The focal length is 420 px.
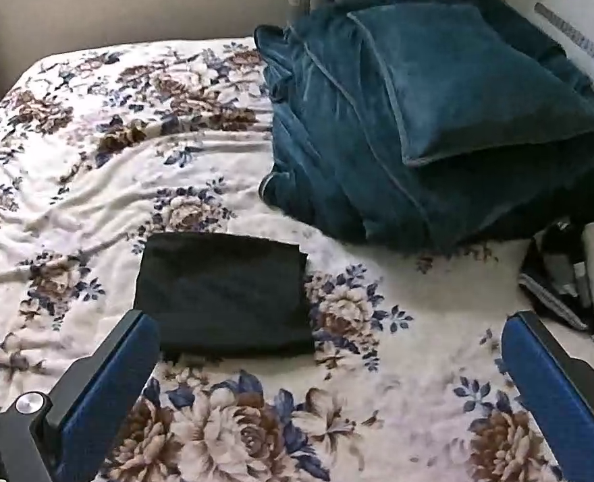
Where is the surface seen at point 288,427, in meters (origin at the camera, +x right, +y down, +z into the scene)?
(-0.018, 0.302, 0.626)

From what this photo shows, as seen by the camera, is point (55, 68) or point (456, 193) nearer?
point (456, 193)

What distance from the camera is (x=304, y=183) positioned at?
0.896 metres

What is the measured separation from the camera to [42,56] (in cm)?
163.6

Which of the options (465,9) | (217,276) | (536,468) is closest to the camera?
(536,468)

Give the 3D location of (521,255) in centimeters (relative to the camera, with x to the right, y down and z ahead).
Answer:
(50.7, 4.4, 85.1)

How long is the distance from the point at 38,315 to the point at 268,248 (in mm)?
499

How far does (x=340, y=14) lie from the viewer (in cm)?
115.2

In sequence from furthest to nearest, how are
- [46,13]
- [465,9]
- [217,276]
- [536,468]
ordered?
[46,13] > [465,9] > [217,276] > [536,468]

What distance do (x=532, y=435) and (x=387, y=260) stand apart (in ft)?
1.501

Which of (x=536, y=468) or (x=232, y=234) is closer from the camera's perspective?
(x=536, y=468)

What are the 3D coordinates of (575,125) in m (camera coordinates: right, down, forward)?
(0.556, -0.221, 0.675)

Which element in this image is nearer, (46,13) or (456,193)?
(456,193)

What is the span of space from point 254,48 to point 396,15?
56.4cm

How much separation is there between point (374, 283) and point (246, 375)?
1.002 ft

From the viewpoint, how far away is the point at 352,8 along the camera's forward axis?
1.179 metres

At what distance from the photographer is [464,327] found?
2.433 feet

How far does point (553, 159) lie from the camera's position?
29.22 inches

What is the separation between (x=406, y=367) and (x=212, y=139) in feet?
2.438

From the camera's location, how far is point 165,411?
62.6cm

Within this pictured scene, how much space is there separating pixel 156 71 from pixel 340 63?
2.222ft

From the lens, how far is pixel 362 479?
566 millimetres

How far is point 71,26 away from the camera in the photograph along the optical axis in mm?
1542
